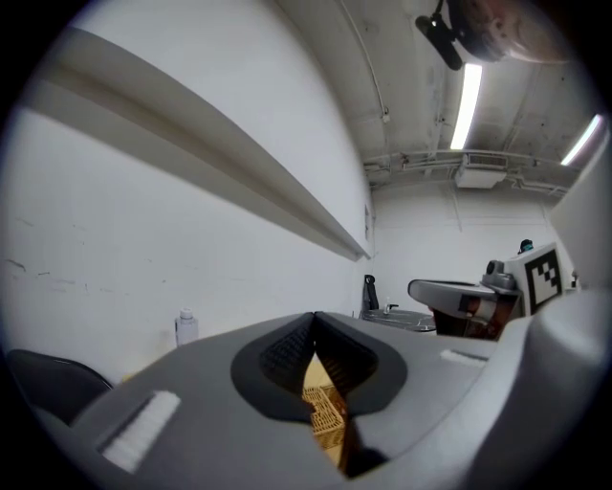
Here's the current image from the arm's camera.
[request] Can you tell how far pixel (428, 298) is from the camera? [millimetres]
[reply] The depth is 139 mm.
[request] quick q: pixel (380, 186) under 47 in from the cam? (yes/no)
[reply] no
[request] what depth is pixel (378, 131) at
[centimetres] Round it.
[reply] The depth is 162 cm.
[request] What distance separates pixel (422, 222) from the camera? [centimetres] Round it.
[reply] Depth: 237 cm.
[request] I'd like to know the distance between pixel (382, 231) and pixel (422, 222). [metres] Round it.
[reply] They're about 0.83 m apart.
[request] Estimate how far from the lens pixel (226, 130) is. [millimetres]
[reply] Somewhere near 332 mm.
